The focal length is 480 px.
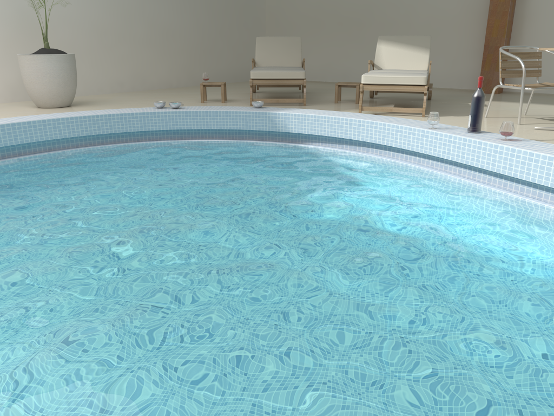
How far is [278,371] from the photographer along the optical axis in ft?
5.18

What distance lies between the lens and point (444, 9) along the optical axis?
8003 mm

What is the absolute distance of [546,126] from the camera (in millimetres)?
4635

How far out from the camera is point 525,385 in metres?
1.52

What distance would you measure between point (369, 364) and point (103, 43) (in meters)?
7.32

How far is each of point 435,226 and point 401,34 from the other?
6701 millimetres

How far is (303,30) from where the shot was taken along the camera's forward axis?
980cm

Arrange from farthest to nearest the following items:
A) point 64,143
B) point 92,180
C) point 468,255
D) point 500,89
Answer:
point 500,89
point 64,143
point 92,180
point 468,255

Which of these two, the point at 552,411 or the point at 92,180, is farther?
the point at 92,180

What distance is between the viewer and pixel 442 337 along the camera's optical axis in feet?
5.78

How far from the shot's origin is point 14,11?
6.42 meters

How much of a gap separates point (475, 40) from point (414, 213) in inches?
237

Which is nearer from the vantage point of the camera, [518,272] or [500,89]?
[518,272]

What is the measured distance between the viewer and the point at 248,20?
988cm

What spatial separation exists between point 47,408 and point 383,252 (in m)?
1.67

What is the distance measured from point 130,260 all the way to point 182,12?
728cm

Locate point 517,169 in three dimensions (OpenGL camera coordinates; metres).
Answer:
(1.67, 0.27, -3.32)

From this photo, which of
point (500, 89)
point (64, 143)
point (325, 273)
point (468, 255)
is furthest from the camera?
point (500, 89)

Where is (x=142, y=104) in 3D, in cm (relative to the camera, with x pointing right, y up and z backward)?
(-180, 138, -640)

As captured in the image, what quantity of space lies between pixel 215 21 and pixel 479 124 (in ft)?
22.1

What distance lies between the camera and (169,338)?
1.76 metres

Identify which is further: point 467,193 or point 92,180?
point 92,180

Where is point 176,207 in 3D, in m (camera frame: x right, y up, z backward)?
(-0.67, 0.01, -3.17)
